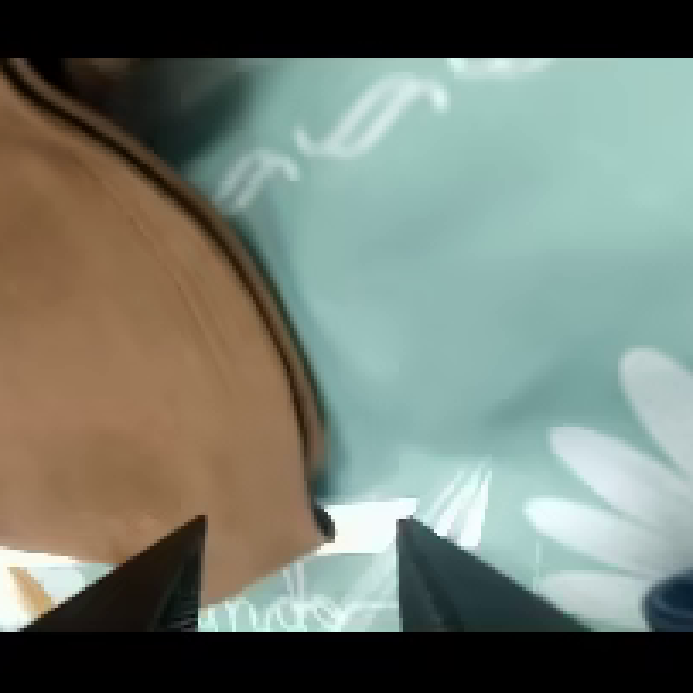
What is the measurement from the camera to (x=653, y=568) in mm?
180

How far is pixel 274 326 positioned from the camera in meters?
0.199

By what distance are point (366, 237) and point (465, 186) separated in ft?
0.087

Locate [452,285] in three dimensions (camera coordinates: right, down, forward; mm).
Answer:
(23, -13, 171)

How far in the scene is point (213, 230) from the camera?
0.191 m

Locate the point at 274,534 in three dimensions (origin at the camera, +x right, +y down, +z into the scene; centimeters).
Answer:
(-2.3, 5.9, 24.3)

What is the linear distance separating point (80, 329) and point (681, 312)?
0.165 metres

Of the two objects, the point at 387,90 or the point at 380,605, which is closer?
the point at 387,90

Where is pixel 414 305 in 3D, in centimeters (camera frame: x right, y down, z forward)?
(1.5, -0.9, 17.8)

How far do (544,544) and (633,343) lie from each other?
0.061 m

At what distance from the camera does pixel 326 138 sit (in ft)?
0.553

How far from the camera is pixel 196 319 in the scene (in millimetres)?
210

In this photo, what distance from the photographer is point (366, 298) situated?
0.602 ft

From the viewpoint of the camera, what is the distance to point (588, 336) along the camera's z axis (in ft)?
0.528

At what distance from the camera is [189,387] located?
225mm

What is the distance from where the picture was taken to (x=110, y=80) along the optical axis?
0.611 feet

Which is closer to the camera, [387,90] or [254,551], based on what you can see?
[387,90]

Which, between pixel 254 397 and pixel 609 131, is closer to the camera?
pixel 609 131

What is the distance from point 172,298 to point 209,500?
7.4cm

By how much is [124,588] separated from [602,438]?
0.103 m

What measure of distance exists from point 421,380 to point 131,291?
8.6 cm
